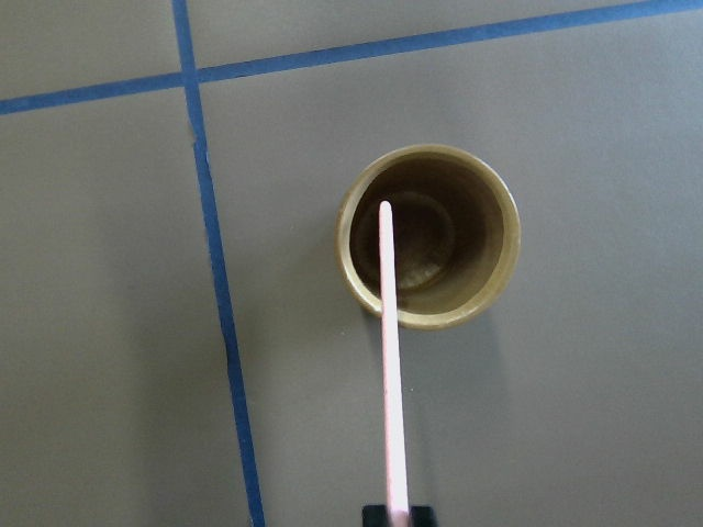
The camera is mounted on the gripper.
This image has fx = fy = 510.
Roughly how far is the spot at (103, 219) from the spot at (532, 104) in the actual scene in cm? around 30.9 centimetres
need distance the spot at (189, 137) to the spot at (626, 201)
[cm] around 30.7 centimetres
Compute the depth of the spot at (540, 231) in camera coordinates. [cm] around 35.3 centimetres
